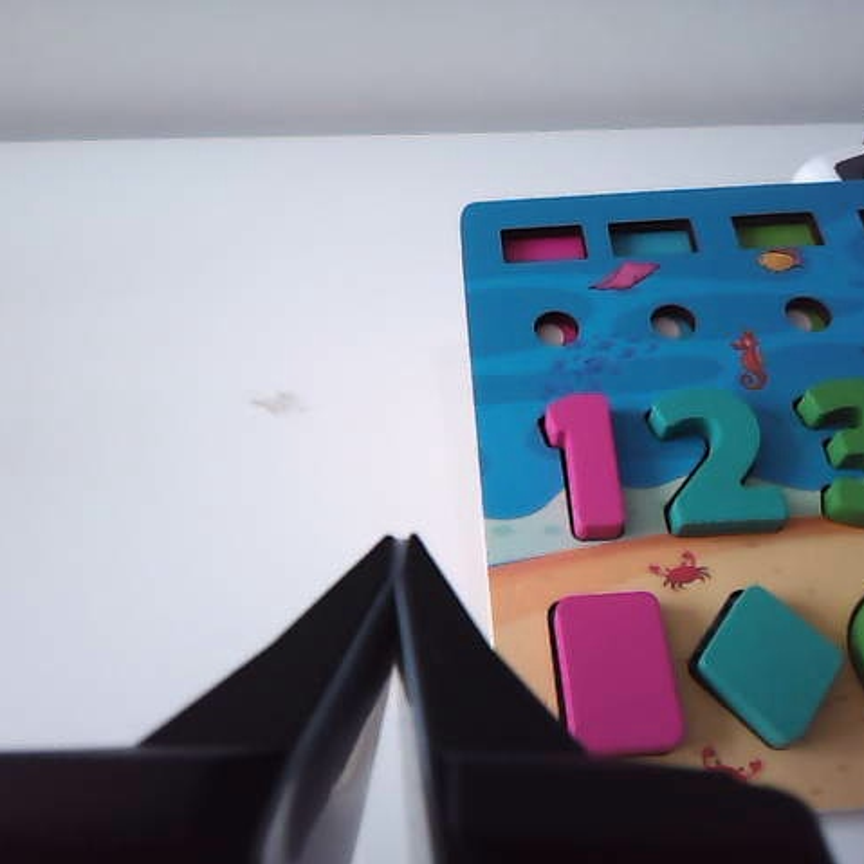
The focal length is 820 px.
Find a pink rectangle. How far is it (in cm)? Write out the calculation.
Location: (617, 671)
Edge pixels: (556, 682), (673, 666)
Size in pixels = sqrt((673 - 556)^2 + (682 - 666)^2) = 118 px
Physical size: about 2.4 cm
Depth = focal length * physical size / size in pixels = 820 * 2.4 / 118 = 16.7 cm
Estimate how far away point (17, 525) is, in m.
0.247
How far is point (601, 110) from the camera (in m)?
0.494
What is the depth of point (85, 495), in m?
0.256
